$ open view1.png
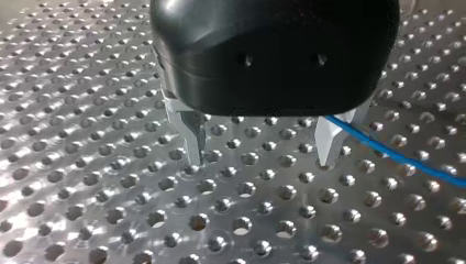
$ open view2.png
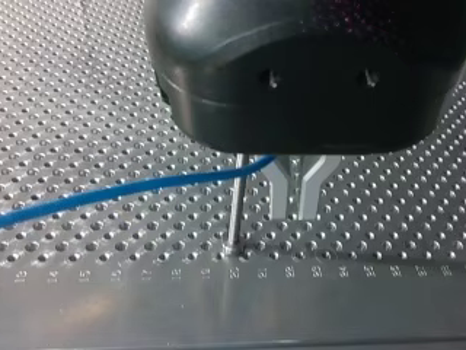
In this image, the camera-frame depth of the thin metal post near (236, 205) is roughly 0.30 metres.
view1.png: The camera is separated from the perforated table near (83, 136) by 0.20 metres.
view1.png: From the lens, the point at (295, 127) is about 0.20 metres away.
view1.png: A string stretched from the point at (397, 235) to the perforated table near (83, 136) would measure 0.17 metres.
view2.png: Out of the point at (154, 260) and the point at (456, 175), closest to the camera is the point at (154, 260).
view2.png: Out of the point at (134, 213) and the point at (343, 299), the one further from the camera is the point at (134, 213).
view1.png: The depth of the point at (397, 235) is 0.15 metres.
